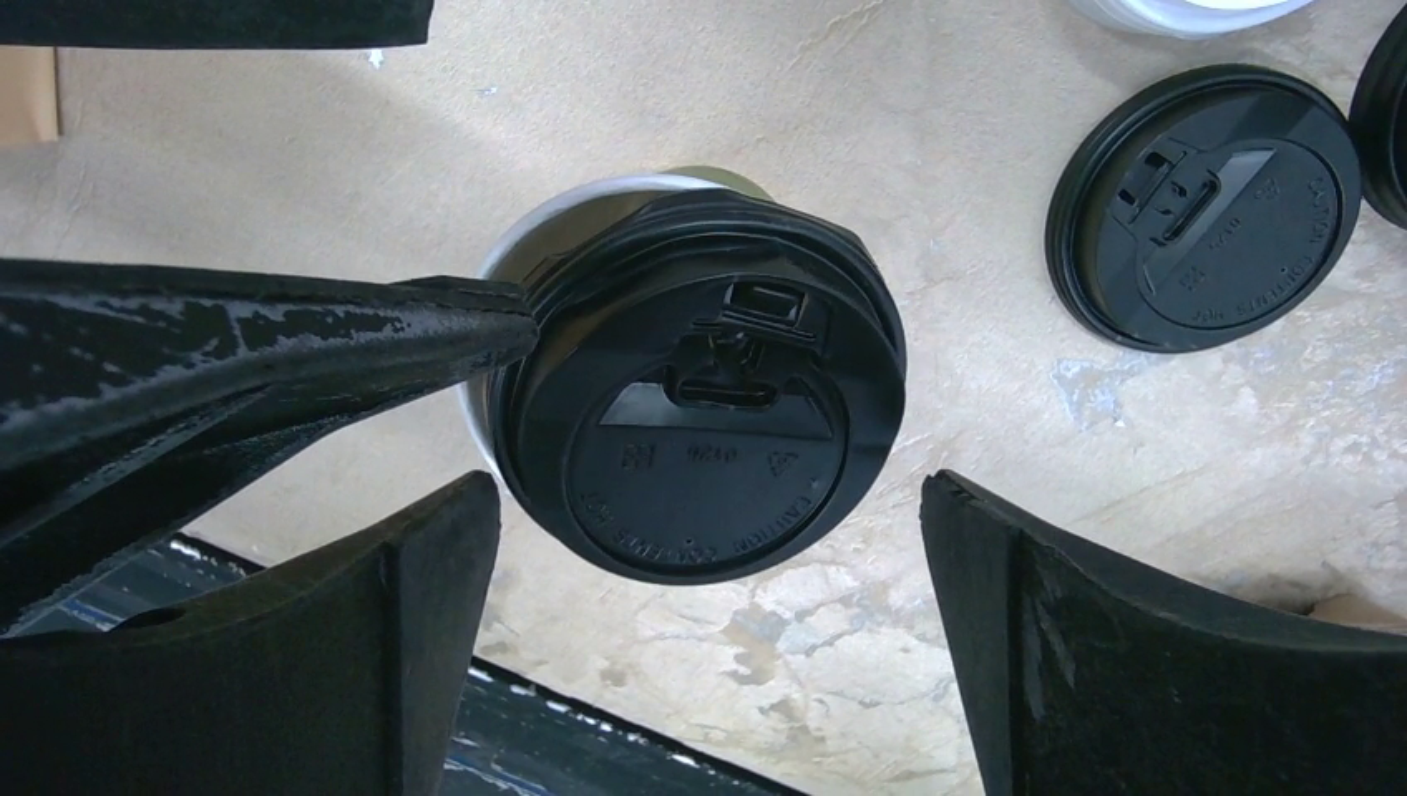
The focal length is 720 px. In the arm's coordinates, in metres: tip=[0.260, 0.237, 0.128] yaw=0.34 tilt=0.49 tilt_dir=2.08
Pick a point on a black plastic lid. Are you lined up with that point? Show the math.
Black plastic lid: at (1374, 131)
Going straight down, the gripper lands at: (709, 483)
Error right in the image ≈ 0.187 m
Error up in the image ≈ 0.066 m
Image right, in the arm's axes = (cos(yaw), sin(yaw)) = (cos(0.34), sin(0.34)) = (0.943, 0.333)
Image up, in the arm's axes = (-sin(yaw), cos(yaw)) = (-0.333, 0.943)
Move = error right * image right + error up * image up = 0.187 * (0.943, 0.333) + 0.066 * (-0.333, 0.943) = (0.154, 0.125) m
Target = tip + move = (0.260, 0.237) + (0.154, 0.125) = (0.414, 0.362) m
Distance to move = sqrt(0.154^2 + 0.125^2) = 0.198 m
Lined up (within 0.02 m)? 0.198 >= 0.02, so no
